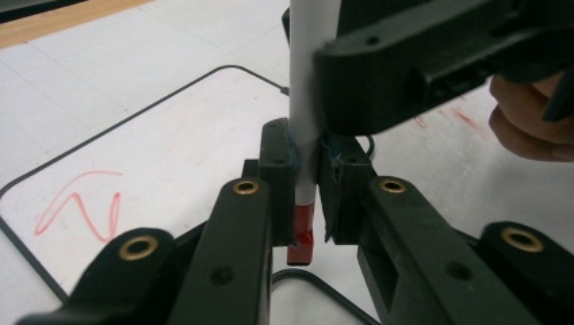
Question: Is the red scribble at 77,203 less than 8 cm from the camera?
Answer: No

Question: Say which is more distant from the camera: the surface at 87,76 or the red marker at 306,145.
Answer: The surface at 87,76 is further away.

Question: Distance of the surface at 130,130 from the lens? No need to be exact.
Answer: The camera is 21 cm from the surface at 130,130.

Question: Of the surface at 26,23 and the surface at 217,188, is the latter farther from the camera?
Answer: No

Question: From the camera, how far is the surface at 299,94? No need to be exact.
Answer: Somewhere near 9 cm.

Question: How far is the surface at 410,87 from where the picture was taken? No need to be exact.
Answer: It's roughly 6 cm from the lens.

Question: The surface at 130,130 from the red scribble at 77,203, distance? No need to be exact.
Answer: About 6 cm, straight-line.

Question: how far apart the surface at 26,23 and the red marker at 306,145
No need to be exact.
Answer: The distance is about 42 cm.

